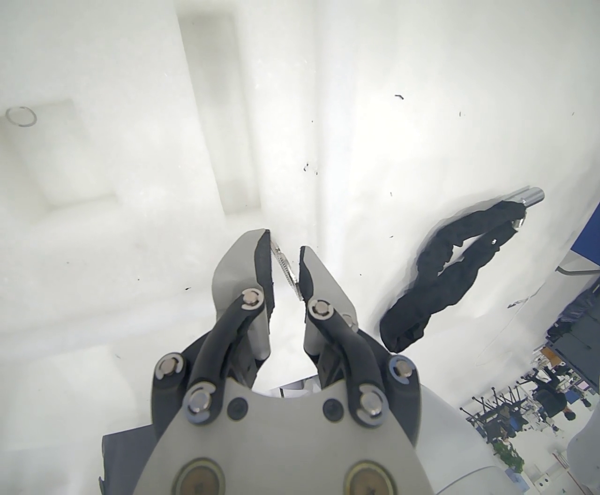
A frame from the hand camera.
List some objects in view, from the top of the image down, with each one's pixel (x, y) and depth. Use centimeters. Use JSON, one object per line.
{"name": "metal ring", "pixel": [394, 359], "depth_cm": 7.4}
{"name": "metal ring", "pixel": [376, 421], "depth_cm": 5.5}

